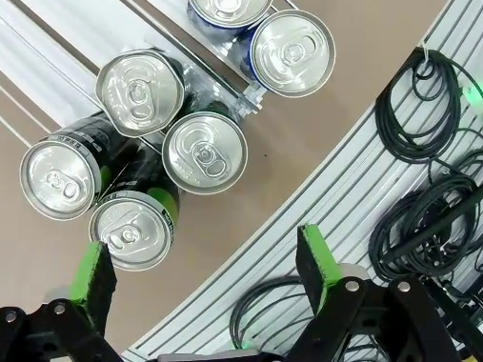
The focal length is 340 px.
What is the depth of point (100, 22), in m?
0.313
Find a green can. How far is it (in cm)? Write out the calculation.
Position in the image: (135, 218)
Endpoints: (111, 191), (174, 237)
Size in the image = √((174 - 111)² + (237 - 191)²) = 78 px
Real size ≈ 4.9 cm
Distance from the camera = focal length · real size / size in the image = 340 · 4.9 / 78 = 21.4 cm
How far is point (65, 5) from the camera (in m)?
0.308
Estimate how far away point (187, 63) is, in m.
0.322
